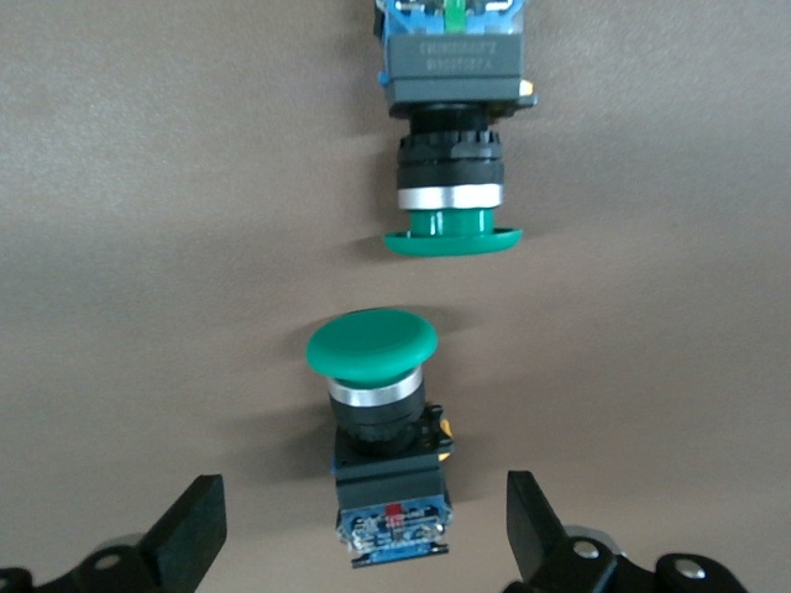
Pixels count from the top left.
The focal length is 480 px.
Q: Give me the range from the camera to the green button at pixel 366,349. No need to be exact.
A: The green button at pixel 366,349 sits about 6 in away.
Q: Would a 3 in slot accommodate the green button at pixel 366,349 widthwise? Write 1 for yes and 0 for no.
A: 1
